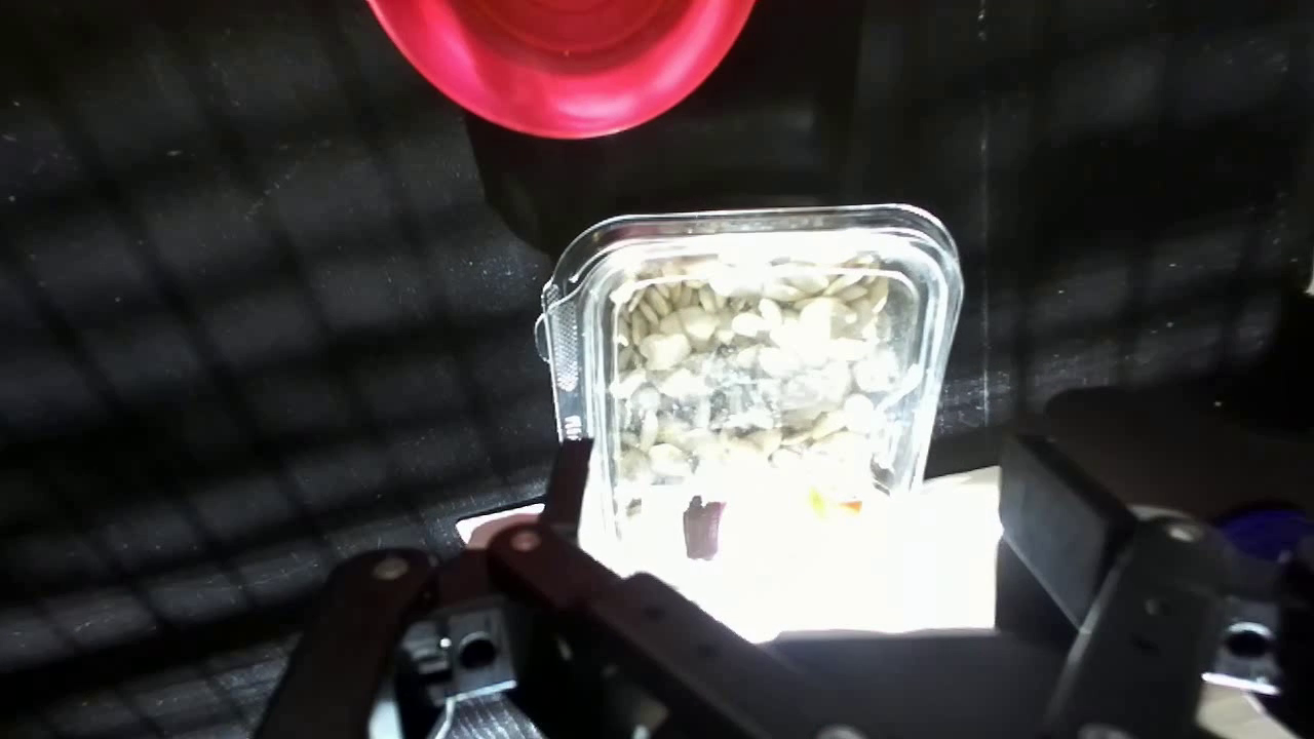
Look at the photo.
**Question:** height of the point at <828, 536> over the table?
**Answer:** Its height is 0.064 m.

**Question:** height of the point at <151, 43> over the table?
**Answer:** It's 0.000 m up.

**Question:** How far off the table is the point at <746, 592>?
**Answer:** Its height is 0.061 m.

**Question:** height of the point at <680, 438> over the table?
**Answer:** Its height is 0.044 m.

